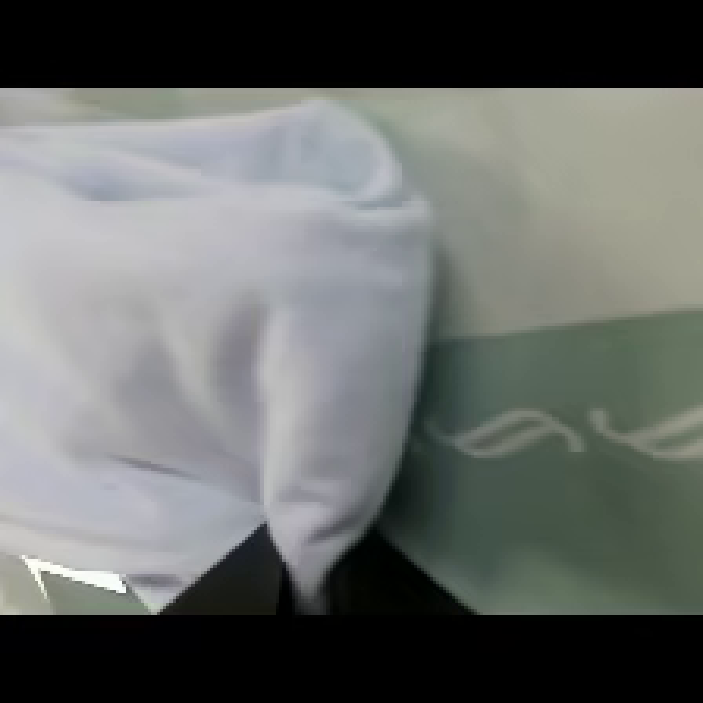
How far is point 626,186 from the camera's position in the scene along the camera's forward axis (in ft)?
0.359

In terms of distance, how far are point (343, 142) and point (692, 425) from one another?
8.2 cm

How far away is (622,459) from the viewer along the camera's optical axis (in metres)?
0.127

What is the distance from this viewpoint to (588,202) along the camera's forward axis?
113 millimetres

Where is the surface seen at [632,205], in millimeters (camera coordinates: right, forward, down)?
(50, 109, -28)

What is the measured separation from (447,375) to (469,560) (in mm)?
42

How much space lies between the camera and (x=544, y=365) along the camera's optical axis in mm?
132

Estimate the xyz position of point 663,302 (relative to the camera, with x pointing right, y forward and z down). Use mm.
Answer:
(56, 114, -14)

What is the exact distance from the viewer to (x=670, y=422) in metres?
0.119

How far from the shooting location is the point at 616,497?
0.426 feet

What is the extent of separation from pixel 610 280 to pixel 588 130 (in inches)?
0.92

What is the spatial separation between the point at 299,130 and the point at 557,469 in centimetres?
8.4

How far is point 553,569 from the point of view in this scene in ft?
0.470

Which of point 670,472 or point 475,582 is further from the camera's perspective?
point 475,582

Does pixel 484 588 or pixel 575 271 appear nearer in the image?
pixel 575 271

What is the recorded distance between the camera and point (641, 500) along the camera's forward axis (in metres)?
0.127

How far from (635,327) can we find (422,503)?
0.063 m

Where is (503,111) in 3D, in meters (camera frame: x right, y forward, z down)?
(0.033, 0.119, -0.046)

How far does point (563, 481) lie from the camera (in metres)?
0.137

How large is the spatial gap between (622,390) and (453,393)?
1.35 inches
